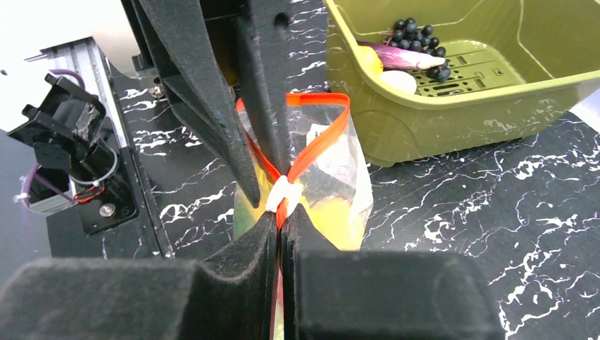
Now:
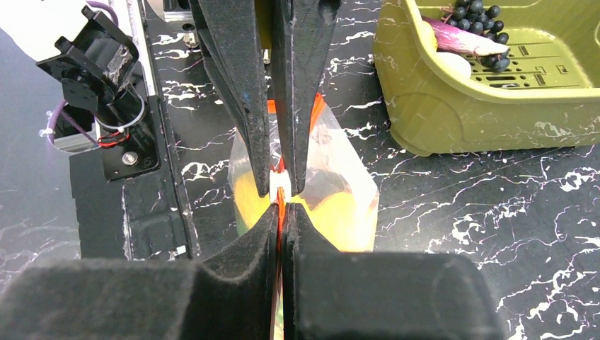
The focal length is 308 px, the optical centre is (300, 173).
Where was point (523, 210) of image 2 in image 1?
[486, 202]
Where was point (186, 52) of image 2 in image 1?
[153, 102]
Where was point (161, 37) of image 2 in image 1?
[128, 91]
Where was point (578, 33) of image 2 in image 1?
[504, 39]
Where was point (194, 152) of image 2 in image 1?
[170, 195]
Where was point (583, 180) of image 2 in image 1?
[534, 167]
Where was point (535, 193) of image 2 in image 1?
[494, 185]
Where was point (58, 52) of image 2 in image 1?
[26, 119]
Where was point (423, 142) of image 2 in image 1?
[384, 153]
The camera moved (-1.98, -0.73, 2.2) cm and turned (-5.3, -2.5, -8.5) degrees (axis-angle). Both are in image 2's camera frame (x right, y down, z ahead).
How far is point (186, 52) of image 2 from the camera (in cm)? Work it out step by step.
In image 1: (153, 102)
Lens distortion: small
With the camera's turn undone = (153, 102) rotated by (5.3, 2.5, 8.5) degrees = (179, 53)
Shift in x = 179 - 186 = -7 px, too small to triangulate
Depth by eye ≈ 49.9 cm
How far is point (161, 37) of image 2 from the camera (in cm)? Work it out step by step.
In image 1: (128, 91)
Lens distortion: small
With the camera's turn undone = (128, 91) rotated by (5.3, 2.5, 8.5) degrees = (156, 38)
Shift in x = 156 - 161 = -5 px, too small to triangulate
Depth by eye ≈ 51.1 cm
